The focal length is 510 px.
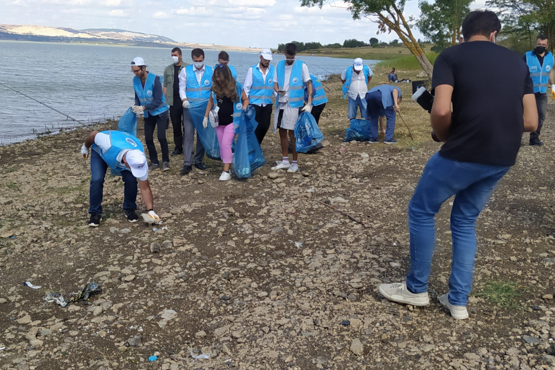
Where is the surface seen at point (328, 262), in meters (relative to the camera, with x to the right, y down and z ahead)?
(0.46, 0.71, 4.68)

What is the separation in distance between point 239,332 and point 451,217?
1.67 metres

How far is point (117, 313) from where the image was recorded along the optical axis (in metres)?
3.97

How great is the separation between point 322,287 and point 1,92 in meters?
27.0

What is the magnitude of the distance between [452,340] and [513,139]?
52.4 inches

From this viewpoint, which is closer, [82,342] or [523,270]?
[82,342]

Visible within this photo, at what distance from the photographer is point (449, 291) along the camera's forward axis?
3.66 meters

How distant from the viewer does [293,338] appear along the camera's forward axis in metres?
3.50

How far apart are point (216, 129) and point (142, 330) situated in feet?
14.9

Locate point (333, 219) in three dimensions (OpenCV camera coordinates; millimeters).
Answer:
(634, 400, 5857)

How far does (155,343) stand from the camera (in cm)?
356

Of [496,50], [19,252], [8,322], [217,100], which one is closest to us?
[496,50]

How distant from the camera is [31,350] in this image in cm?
350

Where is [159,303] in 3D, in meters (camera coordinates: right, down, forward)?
(-0.96, 0.97, 4.12)

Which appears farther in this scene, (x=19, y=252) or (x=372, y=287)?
(x=19, y=252)

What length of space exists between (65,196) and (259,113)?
3.12 metres

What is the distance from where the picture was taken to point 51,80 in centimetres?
3591

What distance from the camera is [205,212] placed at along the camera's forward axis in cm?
635

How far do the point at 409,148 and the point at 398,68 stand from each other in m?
27.8

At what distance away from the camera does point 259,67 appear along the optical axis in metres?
7.65

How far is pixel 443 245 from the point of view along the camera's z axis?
4.90 metres

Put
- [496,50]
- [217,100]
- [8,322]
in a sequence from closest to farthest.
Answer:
1. [496,50]
2. [8,322]
3. [217,100]

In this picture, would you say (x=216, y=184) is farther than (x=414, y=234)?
Yes
